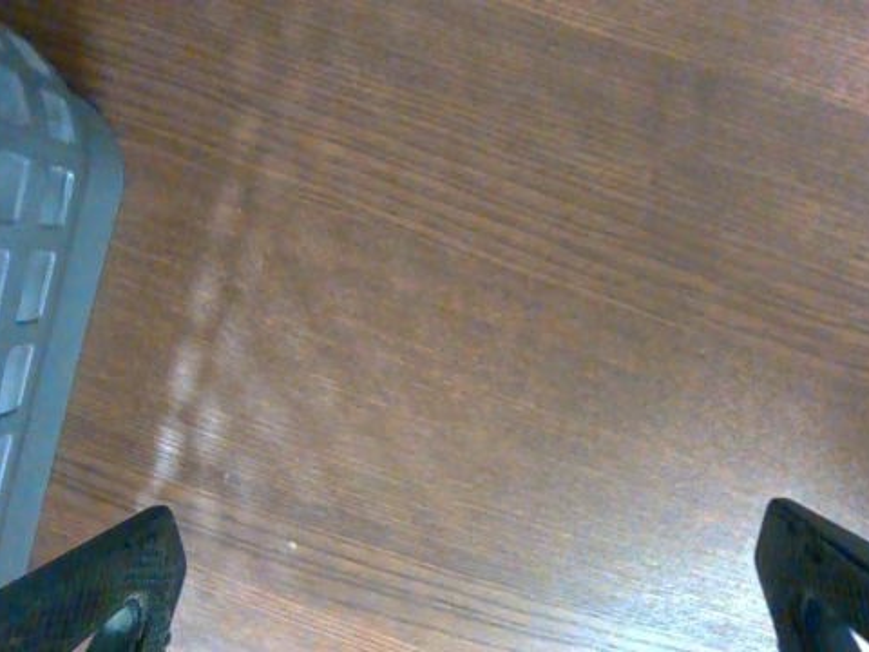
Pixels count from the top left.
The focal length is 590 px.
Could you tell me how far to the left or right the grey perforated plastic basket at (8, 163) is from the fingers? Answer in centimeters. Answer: 14.7 cm to the left, approximately.
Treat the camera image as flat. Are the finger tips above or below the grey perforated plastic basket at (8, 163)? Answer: In the camera image, the finger tips are below the grey perforated plastic basket at (8, 163).
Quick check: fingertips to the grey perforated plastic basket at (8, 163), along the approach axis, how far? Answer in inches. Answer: 4.6 in.
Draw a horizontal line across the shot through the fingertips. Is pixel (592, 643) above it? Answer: No.
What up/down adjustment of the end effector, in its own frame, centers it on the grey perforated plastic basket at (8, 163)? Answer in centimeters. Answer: Move 3.7 cm up.
